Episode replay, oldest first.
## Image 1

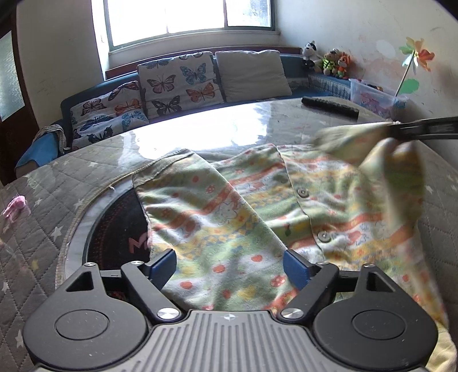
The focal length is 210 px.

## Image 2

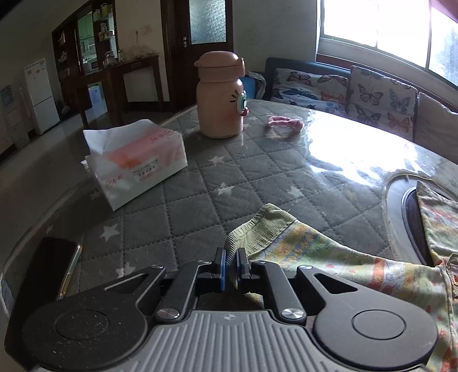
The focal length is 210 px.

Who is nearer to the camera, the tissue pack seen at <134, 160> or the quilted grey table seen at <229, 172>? Going with the tissue pack.
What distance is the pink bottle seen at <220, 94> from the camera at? Estimated at 30.6 centimeters.
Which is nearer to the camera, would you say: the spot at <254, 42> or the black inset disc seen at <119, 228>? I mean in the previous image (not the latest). Going with the black inset disc seen at <119, 228>.
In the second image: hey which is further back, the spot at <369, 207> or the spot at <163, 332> The spot at <369, 207> is further away.
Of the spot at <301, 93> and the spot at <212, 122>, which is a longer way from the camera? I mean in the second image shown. The spot at <301, 93>, it's more distant.
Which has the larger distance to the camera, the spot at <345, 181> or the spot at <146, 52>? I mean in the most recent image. That's the spot at <146, 52>.
